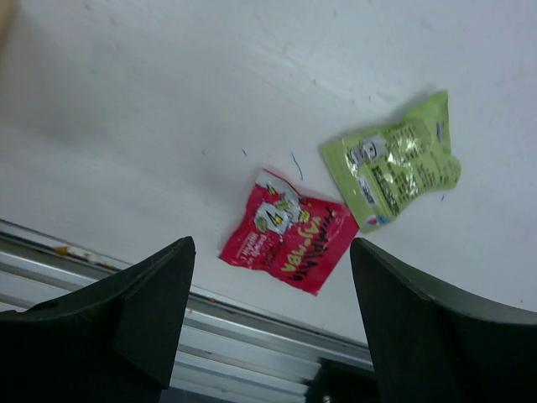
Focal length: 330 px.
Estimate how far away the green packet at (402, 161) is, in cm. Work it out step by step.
Real size: about 9.4 cm
Edges: (341, 190), (450, 140)
Size in the image = sqrt((450 - 341)^2 + (190 - 140)^2) = 120 px
Distance = focal length * real size / size in the image = 330 * 9.4 / 120 = 25.9 cm
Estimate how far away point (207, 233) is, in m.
0.28
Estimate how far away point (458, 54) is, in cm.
25.6
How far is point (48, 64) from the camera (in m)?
0.23
